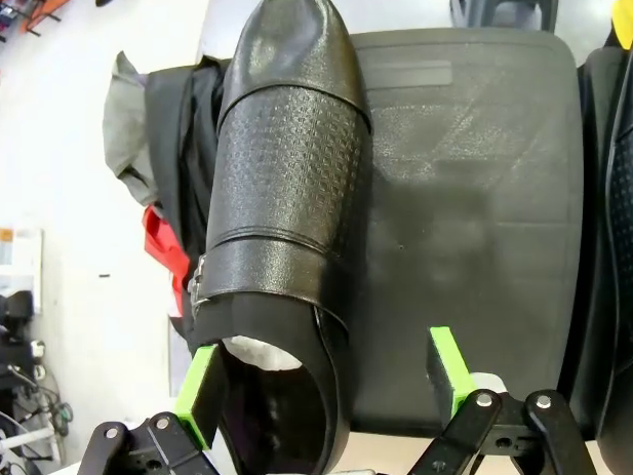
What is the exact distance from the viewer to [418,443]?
27.9cm

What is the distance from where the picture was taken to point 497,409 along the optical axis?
0.087 m

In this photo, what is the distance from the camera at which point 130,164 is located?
63.7 cm

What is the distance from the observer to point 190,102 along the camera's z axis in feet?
1.832

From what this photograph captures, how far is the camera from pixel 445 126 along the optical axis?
0.187 m

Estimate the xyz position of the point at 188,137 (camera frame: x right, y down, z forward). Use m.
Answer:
(-0.213, -0.166, 0.583)

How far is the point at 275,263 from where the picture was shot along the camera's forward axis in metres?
0.137

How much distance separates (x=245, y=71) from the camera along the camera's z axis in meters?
0.175

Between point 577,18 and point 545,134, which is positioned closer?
point 545,134

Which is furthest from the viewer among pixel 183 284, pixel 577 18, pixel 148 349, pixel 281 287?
pixel 148 349

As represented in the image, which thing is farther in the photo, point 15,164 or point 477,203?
point 15,164

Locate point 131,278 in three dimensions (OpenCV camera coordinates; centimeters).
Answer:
(-83.3, 18.3, 154.0)

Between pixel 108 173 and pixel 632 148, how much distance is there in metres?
1.939

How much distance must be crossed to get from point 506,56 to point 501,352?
17.0 cm

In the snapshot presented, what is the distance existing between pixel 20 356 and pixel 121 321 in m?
0.929

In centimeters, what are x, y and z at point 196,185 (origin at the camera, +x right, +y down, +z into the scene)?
(-20.6, -9.0, 61.4)

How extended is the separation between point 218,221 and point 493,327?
0.164 metres

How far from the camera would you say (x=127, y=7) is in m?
1.732

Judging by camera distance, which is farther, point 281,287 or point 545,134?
point 545,134

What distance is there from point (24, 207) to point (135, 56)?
4.106ft

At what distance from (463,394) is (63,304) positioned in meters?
2.193

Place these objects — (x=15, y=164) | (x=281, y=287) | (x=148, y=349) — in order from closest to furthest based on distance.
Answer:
(x=281, y=287), (x=148, y=349), (x=15, y=164)

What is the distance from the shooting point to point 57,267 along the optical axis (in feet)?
5.717
